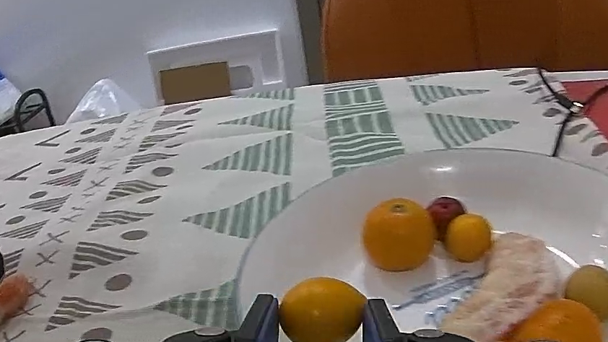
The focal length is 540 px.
Sweeping your eyes across from the right edge, would the small orange fruit at (399, 232) be seen after or before the midpoint?
before
To centre the small orange fruit at (399, 232) in view, should the wrist camera pan left or right?
right
